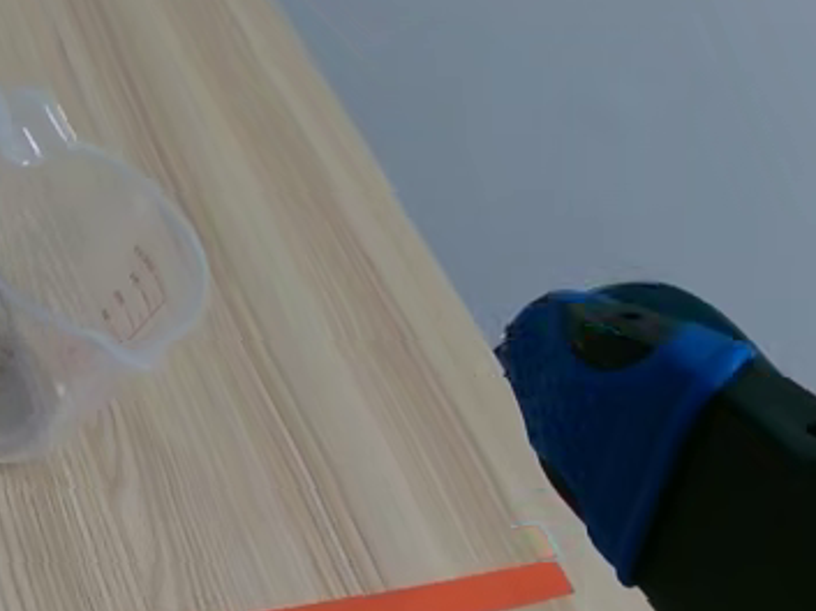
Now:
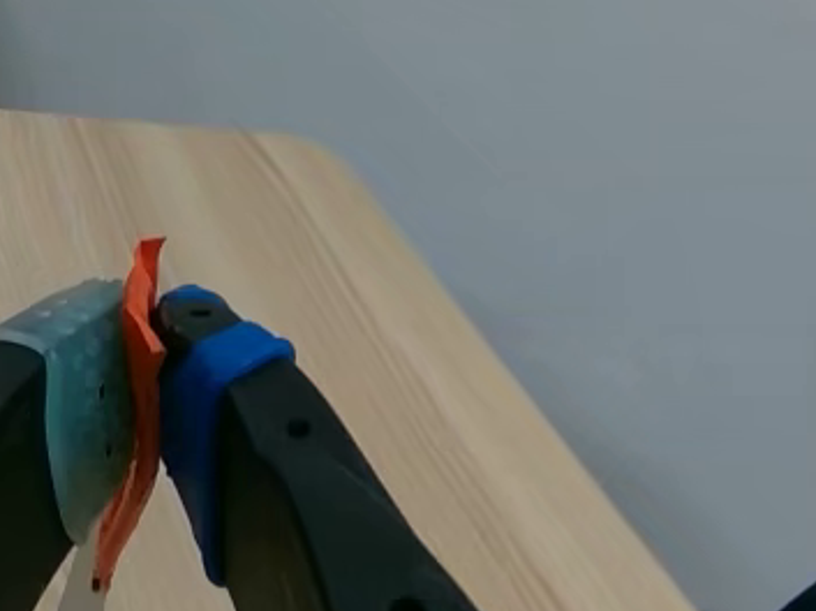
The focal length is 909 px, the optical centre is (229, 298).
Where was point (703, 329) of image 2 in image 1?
[472, 159]
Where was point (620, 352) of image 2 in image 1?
[403, 168]
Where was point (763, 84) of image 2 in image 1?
out of view
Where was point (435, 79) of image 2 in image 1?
out of view
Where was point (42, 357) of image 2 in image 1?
on the gripper
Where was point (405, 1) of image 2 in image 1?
out of view
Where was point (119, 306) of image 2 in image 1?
on the gripper
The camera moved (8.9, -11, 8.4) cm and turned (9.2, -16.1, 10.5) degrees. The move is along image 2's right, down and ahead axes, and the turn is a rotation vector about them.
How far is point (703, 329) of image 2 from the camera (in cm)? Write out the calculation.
Same point in image 1: (472, 159)
Lens distortion: small
Without the rotation = (472, 159) rotated by (-9.2, 16.1, -10.5) degrees = (748, 227)
Shift in y = 227 - 329 = -102 px
Pixels from centre = 227 - 298 = -71 px
Depth = (focal length * move down - pixels from centre * move ahead) / shift = (909 * (-11) - (-71) * 8.4) / (-102) = (-9999 - (-596.4)) / (-102) = -9402.6 / (-102) = 92.2 cm
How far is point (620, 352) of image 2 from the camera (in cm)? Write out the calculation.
Same point in image 1: (403, 168)
Lens distortion: small
Without the rotation = (403, 168) rotated by (-9.2, 16.1, -10.5) degrees = (669, 253)
Shift in y = 253 - 352 = -99 px
Pixels from centre = 253 - 298 = -45 px
Depth = (focal length * move down - pixels from centre * move ahead) / shift = (909 * (-11) - (-45) * 8.4) / (-99) = (-9999 - (-378)) / (-99) = -9621 / (-99) = 97.2 cm
